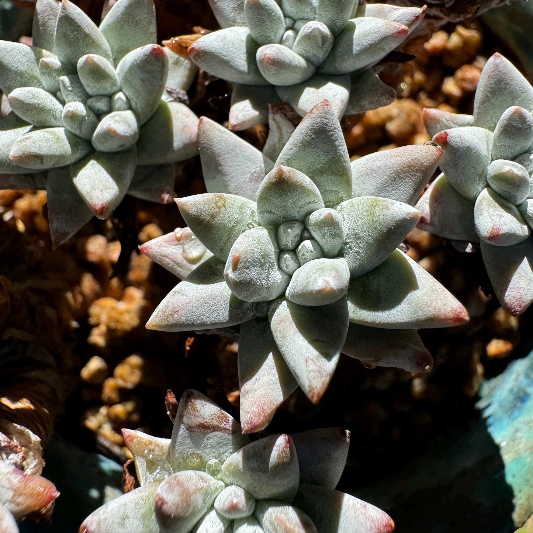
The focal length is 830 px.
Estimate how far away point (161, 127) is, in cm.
15.3
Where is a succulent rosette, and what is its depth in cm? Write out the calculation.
Location: (304, 260)
Edges: (178, 204), (463, 321)
Size in the image = √((463 − 178)² + (321 − 204)²) = 308 px
Real size ≈ 4.9 cm
Distance from the camera = focal length × real size / size in the image = 830 × 4.9 / 308 = 13.2 cm
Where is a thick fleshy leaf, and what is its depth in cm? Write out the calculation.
Location: (402, 298)
Edges: (348, 288), (466, 310)
Size in the image = √((466 − 348)² + (310 − 288)²) = 120 px
Real size ≈ 1.9 cm
Distance from the camera = focal length × real size / size in the image = 830 × 1.9 / 120 = 13.1 cm
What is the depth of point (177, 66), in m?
0.162
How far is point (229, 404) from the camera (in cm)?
16.8
